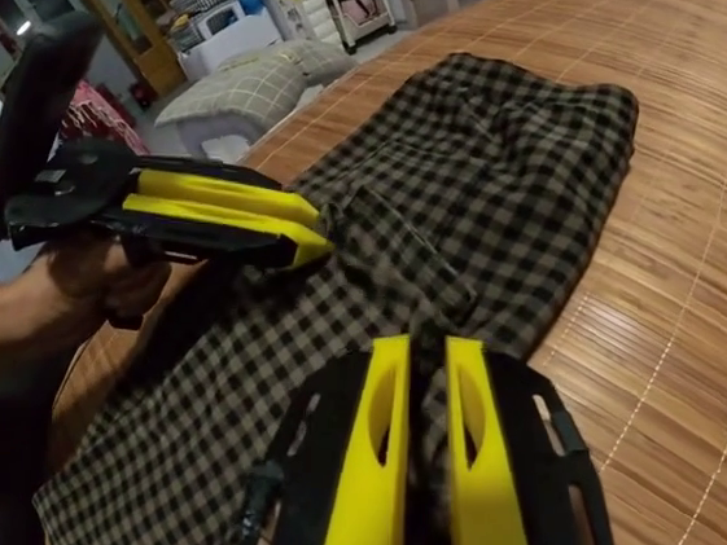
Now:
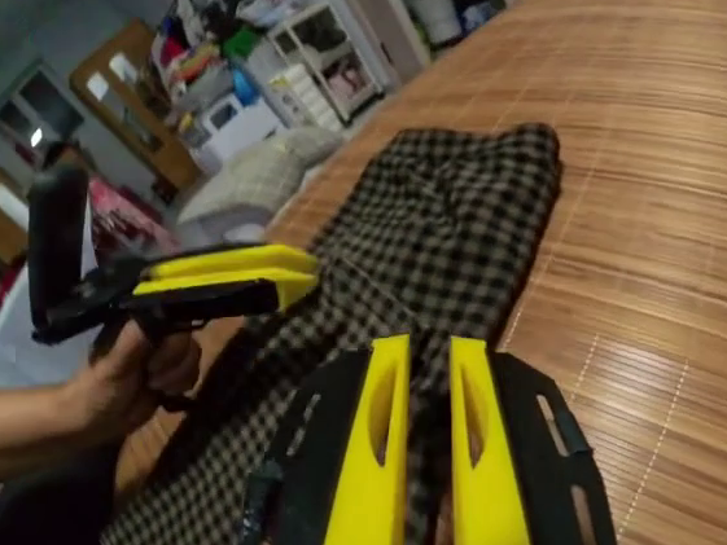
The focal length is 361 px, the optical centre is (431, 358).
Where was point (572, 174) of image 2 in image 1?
[640, 152]
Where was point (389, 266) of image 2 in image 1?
[429, 206]
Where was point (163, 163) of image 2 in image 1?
[147, 65]
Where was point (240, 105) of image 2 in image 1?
[242, 12]
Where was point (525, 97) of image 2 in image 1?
[589, 59]
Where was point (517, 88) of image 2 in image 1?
[578, 47]
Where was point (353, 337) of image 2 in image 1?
[368, 291]
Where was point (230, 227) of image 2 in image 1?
[211, 135]
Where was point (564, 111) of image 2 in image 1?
[631, 85]
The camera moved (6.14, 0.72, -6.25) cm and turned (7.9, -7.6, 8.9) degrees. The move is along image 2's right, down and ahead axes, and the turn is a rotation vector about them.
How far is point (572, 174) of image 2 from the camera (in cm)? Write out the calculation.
In image 1: (640, 152)
Lens distortion: too large to triangulate
Depth: about 35.1 cm
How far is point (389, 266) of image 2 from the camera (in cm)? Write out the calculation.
In image 1: (429, 206)
Lens distortion: small
With the camera's turn undone = (429, 206) rotated by (-7.9, 7.6, -8.9) degrees = (457, 260)
Shift in x = 457 - 389 = 68 px
Pixels from centre = 457 - 431 = 26 px
Depth = (focal length * move right - pixels from centre * move ahead) / shift = (361 * 6.14 - 26 * (-6.25)) / 68 = (2216.54 - (-162.5)) / 68 = 2379.04 / 68 = 35.0 cm
